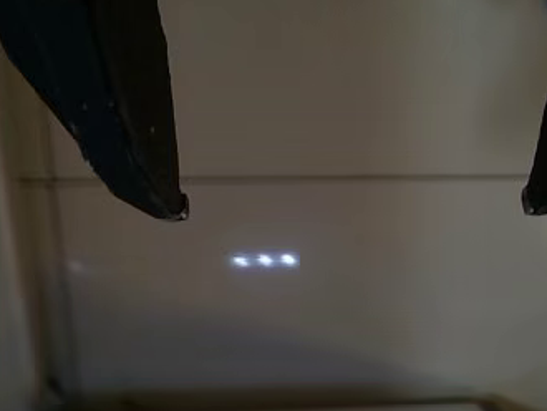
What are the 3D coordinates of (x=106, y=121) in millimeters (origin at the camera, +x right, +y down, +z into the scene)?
(-20, -10, 82)

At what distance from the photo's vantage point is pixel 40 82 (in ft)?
0.26

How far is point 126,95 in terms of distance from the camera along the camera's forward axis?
8.1cm

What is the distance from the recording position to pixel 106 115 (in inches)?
3.20

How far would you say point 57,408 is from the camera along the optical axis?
0.71 metres

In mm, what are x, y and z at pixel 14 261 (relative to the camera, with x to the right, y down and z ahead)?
(-244, 53, 627)

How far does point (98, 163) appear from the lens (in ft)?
0.30

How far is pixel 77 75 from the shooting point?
0.252 feet

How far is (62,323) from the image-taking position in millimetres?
703

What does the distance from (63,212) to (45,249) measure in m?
0.04

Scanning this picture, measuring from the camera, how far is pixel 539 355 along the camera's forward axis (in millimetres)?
719

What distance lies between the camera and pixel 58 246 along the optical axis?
68.4cm

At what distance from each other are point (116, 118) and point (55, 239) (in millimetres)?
637

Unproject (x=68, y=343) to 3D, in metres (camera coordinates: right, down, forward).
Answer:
(-0.222, 0.151, 0.709)
